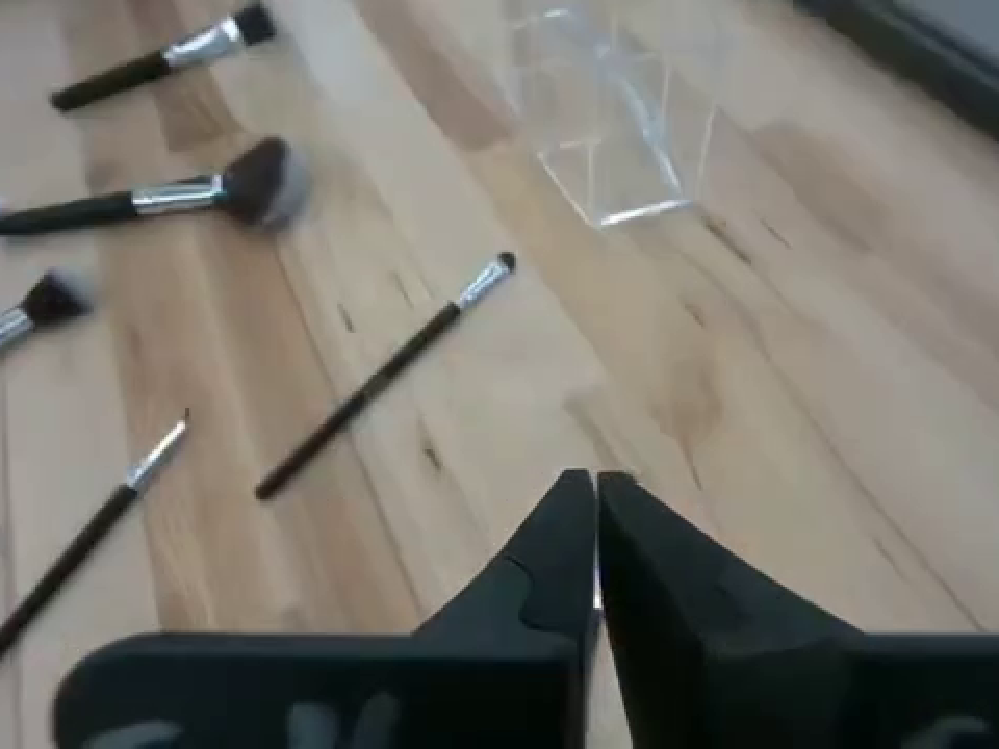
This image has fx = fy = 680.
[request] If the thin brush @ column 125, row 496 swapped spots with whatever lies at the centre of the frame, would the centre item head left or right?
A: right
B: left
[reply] B
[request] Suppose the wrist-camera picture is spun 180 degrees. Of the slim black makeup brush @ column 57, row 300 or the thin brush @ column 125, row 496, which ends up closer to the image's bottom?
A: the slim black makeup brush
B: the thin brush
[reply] A
